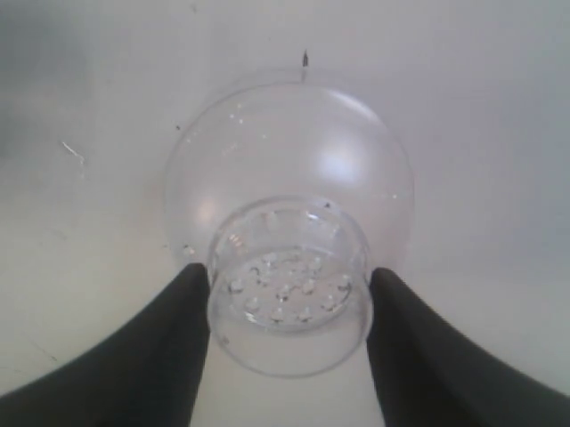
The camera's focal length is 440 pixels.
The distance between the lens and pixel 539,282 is 0.189m.
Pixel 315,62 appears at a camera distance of 0.156m.
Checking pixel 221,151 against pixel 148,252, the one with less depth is pixel 221,151.
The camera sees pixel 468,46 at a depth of 0.153m.
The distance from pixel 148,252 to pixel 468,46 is 0.148m.
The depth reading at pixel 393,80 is 0.158m.
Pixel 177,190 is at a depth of 0.172m.
